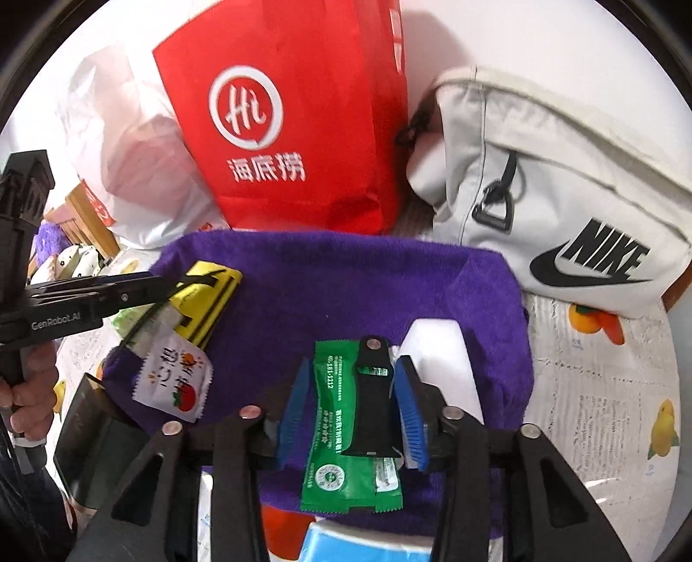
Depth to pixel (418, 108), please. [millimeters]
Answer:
208 mm
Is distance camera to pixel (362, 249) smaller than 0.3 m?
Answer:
yes
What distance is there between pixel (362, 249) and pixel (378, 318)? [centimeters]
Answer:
6.2 cm
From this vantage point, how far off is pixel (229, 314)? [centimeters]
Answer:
23.3 cm
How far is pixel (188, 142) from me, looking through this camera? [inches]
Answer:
8.9 in
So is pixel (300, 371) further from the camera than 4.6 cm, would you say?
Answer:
yes
